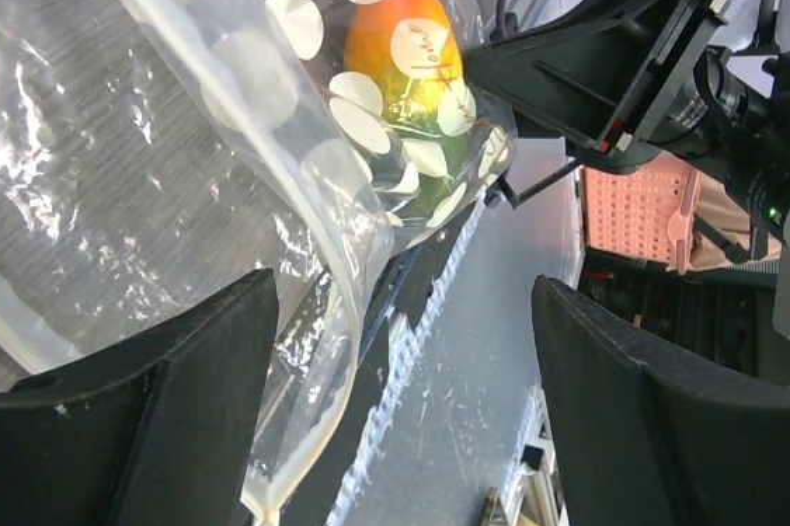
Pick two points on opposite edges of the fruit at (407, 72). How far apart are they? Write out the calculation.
Real size ≈ 9.7 cm
Opposite edges: (381, 1), (452, 195)
Apparent size = √((452 - 381)² + (195 - 1)²) = 207 px
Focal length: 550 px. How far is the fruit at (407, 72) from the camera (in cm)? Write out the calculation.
Distance from the camera = focal length × real size / apparent size = 550 × 9.7 / 207 = 25.8 cm
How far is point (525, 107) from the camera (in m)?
0.28
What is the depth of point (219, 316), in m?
0.11
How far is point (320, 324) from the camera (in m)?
0.28
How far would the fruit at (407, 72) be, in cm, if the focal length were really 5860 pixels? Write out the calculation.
Distance from the camera = focal length × real size / apparent size = 5860 × 9.7 / 207 = 274.6 cm
